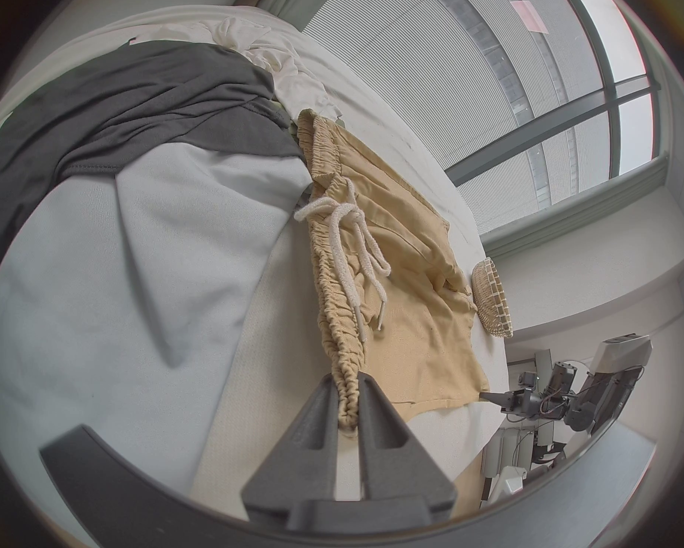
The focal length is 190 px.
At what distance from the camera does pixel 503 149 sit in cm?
89.8

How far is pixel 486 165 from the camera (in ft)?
3.312

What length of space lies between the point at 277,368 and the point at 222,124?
0.195 meters

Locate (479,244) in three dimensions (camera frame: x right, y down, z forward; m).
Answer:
(0.851, -0.182, 1.026)

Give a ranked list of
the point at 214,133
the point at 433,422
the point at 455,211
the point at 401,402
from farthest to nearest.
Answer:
the point at 455,211 > the point at 433,422 > the point at 401,402 > the point at 214,133

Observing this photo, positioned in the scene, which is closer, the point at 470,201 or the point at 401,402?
the point at 401,402

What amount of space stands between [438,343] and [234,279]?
278mm

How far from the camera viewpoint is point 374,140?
15.29 inches

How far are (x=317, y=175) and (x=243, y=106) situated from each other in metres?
0.098

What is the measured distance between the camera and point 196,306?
0.310ft

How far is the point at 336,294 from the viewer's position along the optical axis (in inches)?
4.15

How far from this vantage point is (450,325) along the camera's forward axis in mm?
298

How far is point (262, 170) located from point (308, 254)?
0.084m

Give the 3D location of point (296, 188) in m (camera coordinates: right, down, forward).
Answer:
(-0.040, -0.076, 0.159)

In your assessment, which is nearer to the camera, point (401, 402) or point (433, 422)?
point (401, 402)

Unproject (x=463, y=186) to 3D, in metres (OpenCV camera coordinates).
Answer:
(0.905, -0.653, 1.207)

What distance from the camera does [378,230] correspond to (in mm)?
177

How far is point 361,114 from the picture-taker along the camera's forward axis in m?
0.398

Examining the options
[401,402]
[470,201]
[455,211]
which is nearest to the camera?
[401,402]

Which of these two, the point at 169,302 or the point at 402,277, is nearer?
the point at 169,302

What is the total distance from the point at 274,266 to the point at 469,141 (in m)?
1.551

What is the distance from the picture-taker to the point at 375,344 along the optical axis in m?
0.180

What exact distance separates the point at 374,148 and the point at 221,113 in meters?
0.340
